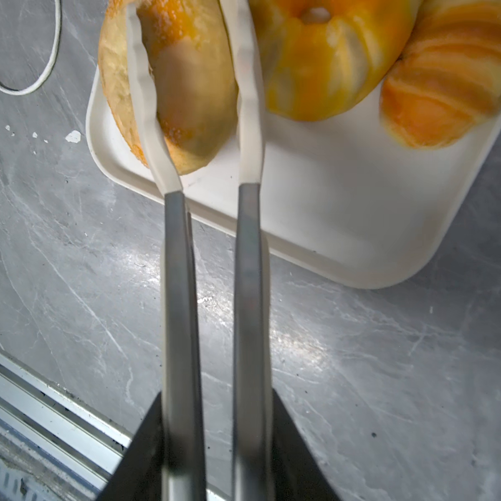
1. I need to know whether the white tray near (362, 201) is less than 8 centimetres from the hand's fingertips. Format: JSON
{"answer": false}
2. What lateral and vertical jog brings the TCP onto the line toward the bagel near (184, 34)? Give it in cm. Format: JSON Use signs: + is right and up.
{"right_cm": -1.1, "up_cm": 10.8}
